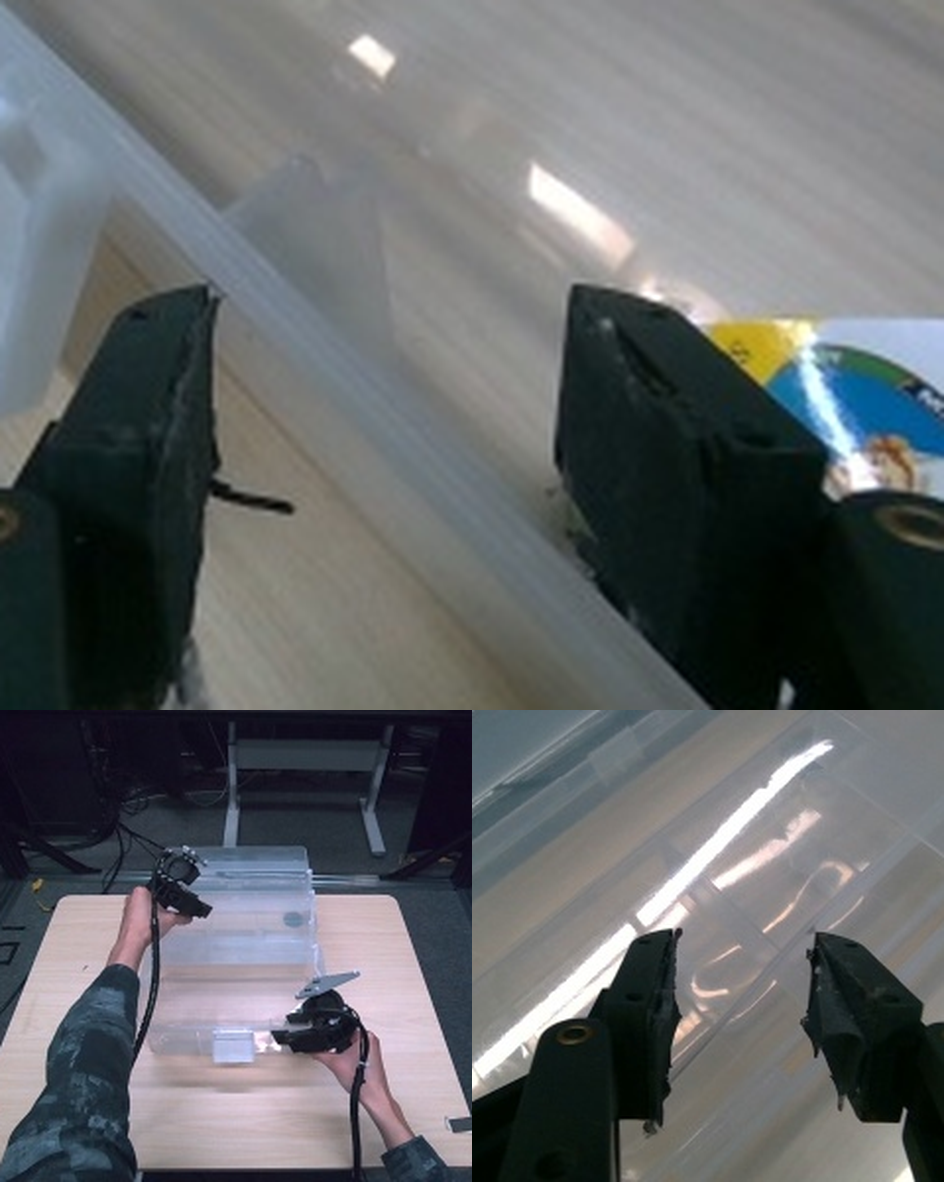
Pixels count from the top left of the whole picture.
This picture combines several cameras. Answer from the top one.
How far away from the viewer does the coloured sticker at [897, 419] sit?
12.3 centimeters, roughly.
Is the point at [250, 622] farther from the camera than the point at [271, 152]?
no
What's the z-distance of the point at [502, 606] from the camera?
Close to 17.9 centimeters.
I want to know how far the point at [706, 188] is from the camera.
Estimated at 21.3 centimeters.
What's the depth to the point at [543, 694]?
It's about 17.4 centimeters away.
